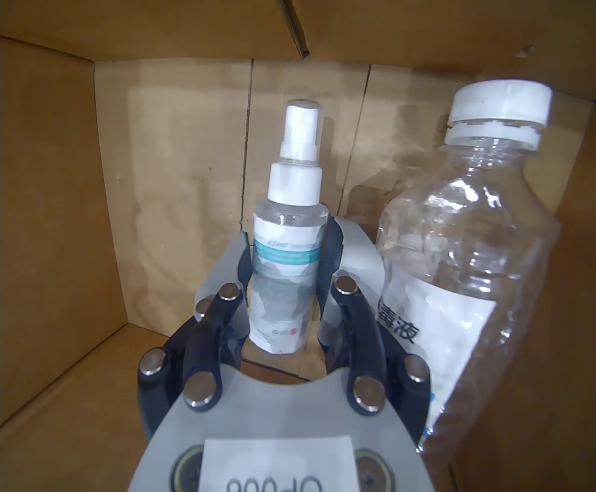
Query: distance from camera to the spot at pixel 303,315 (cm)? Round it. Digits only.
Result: 12
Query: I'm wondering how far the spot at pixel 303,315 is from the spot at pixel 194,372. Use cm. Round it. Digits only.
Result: 7
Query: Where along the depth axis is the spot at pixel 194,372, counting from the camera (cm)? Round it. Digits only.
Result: 6
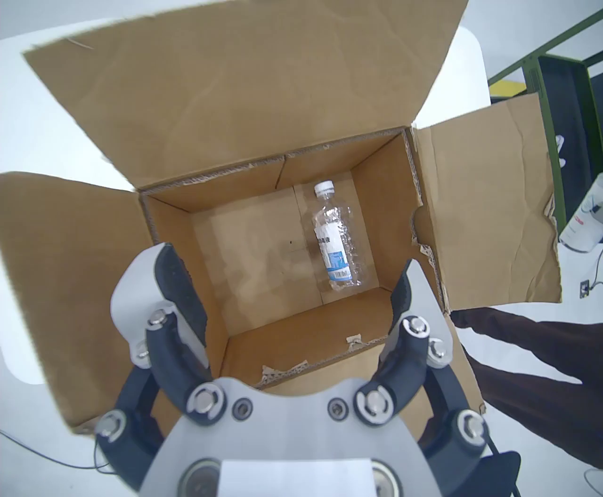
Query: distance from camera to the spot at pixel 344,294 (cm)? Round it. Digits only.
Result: 42
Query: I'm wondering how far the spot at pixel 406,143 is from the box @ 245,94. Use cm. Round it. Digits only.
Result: 19
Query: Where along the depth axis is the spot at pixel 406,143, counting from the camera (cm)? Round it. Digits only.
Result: 26
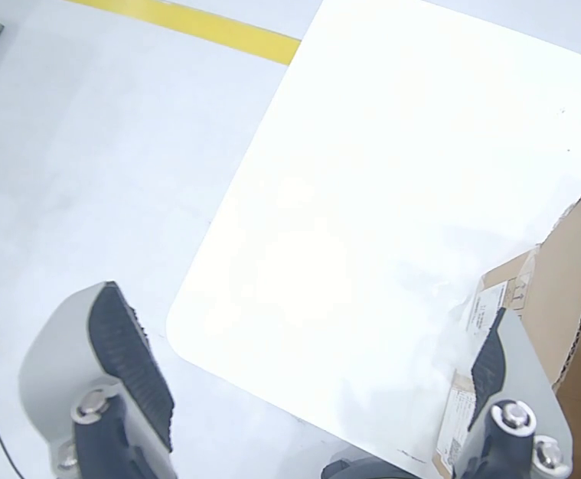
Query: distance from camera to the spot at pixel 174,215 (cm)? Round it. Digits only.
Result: 119
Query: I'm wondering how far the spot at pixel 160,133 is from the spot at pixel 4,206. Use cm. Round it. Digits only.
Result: 60
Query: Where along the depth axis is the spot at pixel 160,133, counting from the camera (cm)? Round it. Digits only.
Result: 127
